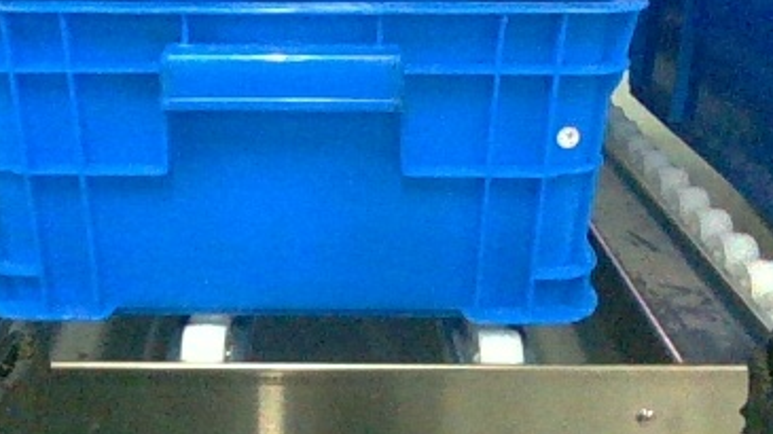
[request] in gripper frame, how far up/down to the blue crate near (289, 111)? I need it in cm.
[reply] 9 cm down
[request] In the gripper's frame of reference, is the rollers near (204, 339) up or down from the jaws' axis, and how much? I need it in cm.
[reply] 21 cm down
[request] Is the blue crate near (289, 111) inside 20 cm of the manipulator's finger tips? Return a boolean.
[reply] False
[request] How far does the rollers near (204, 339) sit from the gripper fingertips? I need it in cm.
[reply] approx 34 cm
